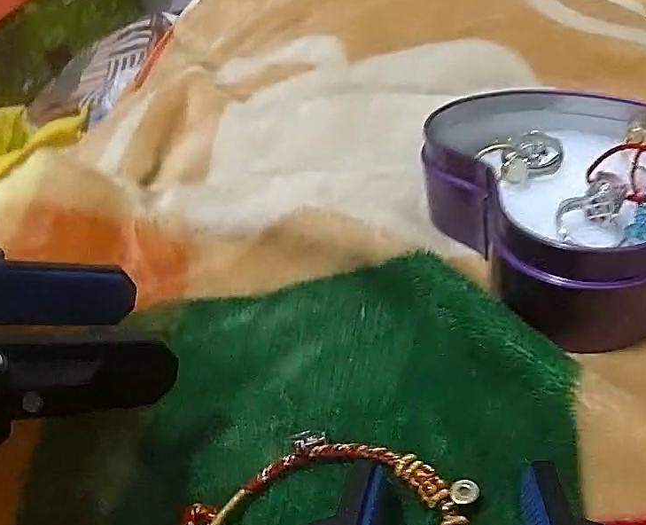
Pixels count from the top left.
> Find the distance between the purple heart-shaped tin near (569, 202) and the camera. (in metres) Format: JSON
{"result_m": 0.149}
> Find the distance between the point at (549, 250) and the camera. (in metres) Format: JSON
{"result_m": 0.123}
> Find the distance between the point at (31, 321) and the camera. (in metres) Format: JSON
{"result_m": 0.145}
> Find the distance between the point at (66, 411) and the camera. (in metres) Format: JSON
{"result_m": 0.111}
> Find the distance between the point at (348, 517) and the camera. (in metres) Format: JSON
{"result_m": 0.092}
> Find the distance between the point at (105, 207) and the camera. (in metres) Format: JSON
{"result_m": 0.228}
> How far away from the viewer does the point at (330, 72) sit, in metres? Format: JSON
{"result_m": 0.296}
